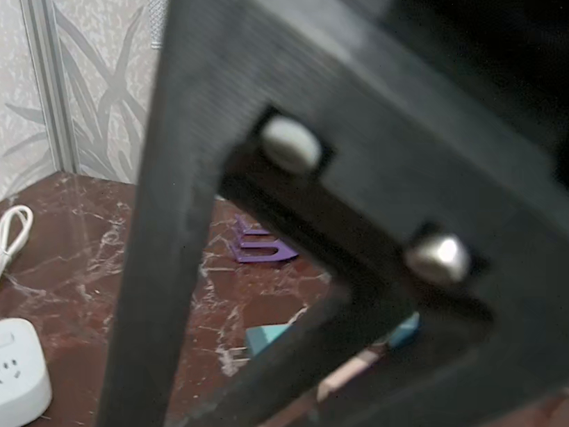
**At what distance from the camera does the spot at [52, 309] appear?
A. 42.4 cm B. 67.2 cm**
A. 42.4 cm

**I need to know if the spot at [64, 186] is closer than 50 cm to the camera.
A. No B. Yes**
A. No

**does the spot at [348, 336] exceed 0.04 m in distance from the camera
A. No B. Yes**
B. Yes

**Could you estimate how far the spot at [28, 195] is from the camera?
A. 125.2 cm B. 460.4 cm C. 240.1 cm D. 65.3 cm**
D. 65.3 cm

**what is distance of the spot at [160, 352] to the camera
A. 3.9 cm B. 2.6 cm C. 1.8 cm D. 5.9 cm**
D. 5.9 cm

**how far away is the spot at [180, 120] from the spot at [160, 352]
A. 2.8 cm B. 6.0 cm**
A. 2.8 cm

